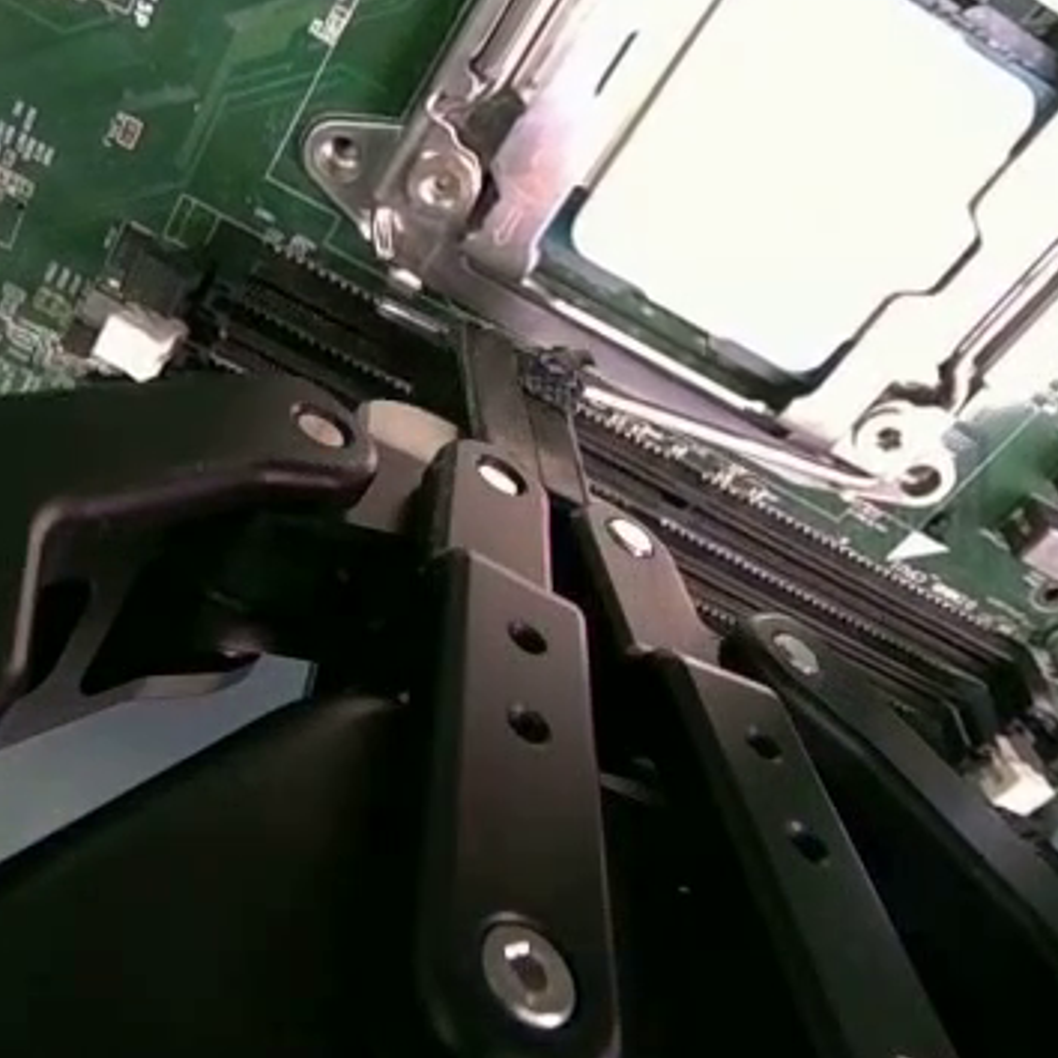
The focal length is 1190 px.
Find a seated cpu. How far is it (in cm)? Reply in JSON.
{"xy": [802, 150], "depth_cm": 13.7}
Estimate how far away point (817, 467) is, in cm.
16.7
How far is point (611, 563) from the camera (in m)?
0.117
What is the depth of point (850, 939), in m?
0.075
